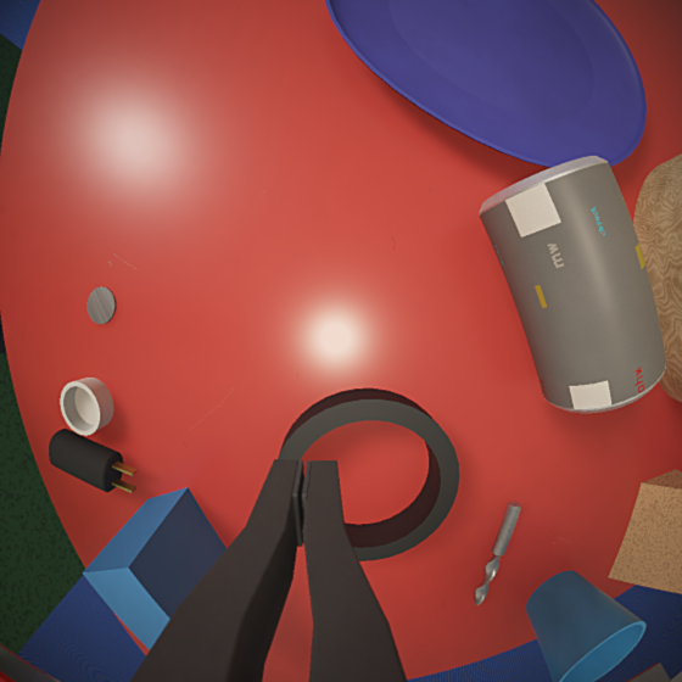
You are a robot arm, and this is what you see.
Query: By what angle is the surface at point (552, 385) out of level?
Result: Roughly 87°.
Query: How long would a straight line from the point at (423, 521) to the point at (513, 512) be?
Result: Roughly 68 mm.
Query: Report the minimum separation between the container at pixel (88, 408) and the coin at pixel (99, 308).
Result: Roughly 34 mm.
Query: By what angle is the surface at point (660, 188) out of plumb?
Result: Roughly 4°.
